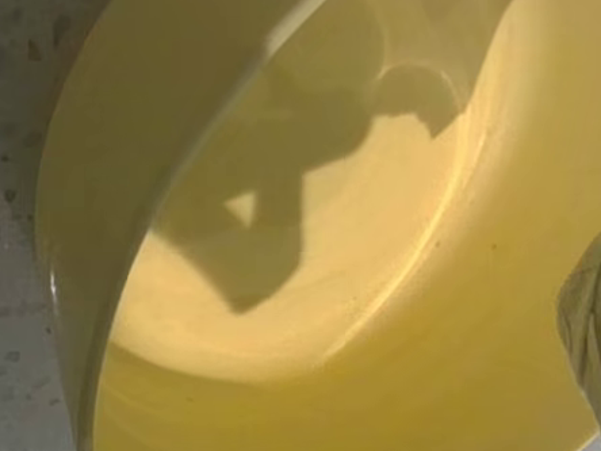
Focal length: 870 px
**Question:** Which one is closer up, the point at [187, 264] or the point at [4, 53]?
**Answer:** I'd say the point at [4, 53].

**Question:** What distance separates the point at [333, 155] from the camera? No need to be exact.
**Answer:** Its depth is about 15 cm.

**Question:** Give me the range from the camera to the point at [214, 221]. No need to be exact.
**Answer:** Around 14 cm.

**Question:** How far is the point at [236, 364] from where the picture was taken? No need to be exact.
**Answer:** Around 16 cm.

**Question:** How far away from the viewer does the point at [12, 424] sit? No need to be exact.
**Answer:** Looks like 15 cm.

